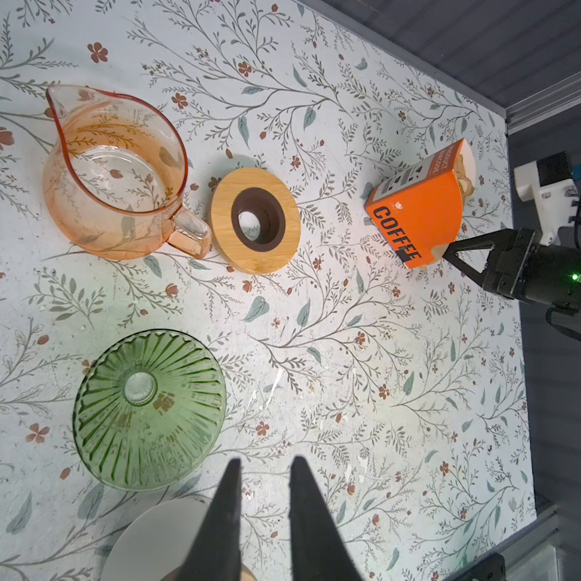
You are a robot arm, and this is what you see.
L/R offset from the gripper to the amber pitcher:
Left by 127 mm.
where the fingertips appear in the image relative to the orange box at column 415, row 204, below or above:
Below.
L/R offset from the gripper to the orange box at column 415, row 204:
Right by 182 mm.
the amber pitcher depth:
284 mm.
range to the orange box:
387 mm.
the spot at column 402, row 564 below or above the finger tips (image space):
Below.
